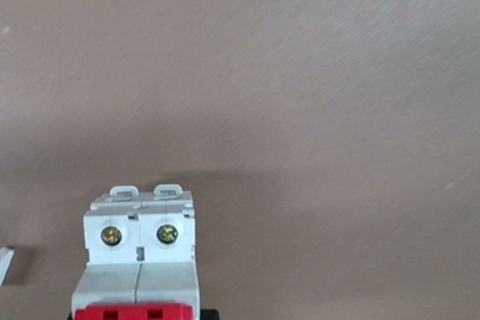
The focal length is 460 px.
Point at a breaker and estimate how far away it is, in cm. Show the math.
Location: (136, 306)
Edges: (71, 311), (198, 308)
Span in the image = sqrt((198 - 71)**2 + (311 - 308)**2) = 127 px
Actual span ~ 3.5 cm
Depth = focal length * actual span / span in the image = 460 * 3.5 / 127 = 12.7 cm
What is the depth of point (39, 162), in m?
0.215
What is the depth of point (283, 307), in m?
0.216
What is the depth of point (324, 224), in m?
0.208
